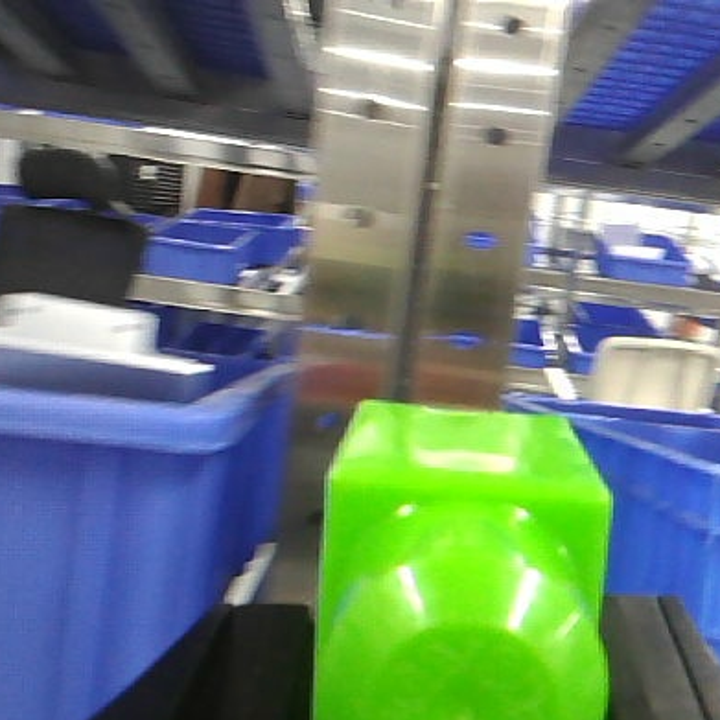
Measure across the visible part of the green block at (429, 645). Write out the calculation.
Physical span ≈ 2.8 cm
Endpoints: (316, 640), (607, 654)
Apparent span = √((607 − 316)² + (654 − 640)²) = 291 px
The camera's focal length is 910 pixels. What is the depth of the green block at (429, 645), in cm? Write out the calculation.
Distance from the camera = focal length × physical span ÷ apparent span = 910 × 2.8 ÷ 291 = 8.8 cm
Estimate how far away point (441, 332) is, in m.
0.42
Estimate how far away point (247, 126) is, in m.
1.07
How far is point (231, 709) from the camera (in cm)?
9.0
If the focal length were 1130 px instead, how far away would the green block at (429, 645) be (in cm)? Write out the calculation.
Distance from the camera = focal length × physical span ÷ apparent span = 1130 × 2.8 ÷ 291 = 10.9 cm
